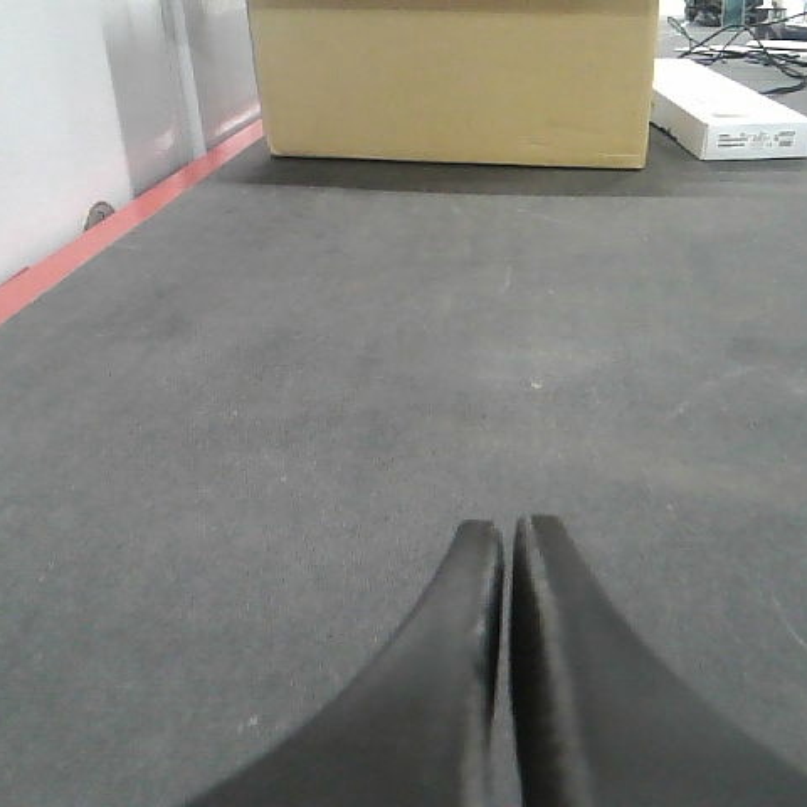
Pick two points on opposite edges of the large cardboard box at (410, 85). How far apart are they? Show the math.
Physical span ≈ 45.5 cm
Edge pixels: (258, 85), (653, 85)
Span in the image = 653 − 258 = 395 px
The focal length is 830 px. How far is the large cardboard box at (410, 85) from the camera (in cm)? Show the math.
Depth = focal length × physical span ÷ span in the image = 830 × 45.5 ÷ 395 = 95.6 cm
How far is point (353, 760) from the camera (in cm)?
6.3
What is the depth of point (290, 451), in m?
0.44
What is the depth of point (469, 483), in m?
0.41
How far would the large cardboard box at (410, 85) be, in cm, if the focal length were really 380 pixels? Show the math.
Depth = focal length × physical span ÷ span in the image = 380 × 45.5 ÷ 395 = 43.8 cm
